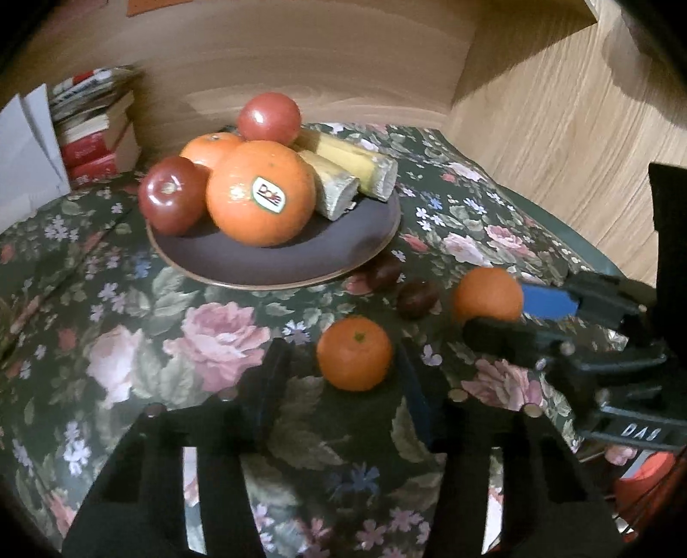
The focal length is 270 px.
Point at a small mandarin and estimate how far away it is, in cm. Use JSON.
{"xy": [355, 352], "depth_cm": 10.4}
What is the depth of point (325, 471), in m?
0.088
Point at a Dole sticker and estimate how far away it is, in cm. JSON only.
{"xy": [260, 193], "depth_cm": 12.4}
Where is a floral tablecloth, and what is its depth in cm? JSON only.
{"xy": [214, 338], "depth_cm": 12.3}
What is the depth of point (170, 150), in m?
0.266
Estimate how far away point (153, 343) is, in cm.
11.1
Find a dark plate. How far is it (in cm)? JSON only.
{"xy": [275, 262], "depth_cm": 15.2}
